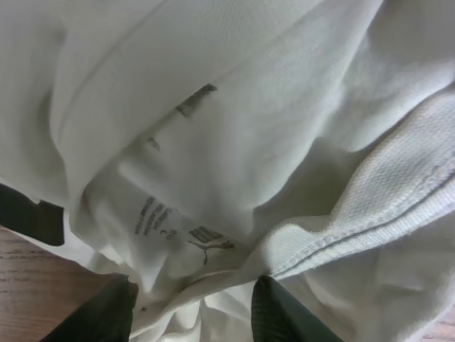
Looking at this wrist-camera photo, should the end effector go up or down to be pointed right at the white cloth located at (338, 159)?
up
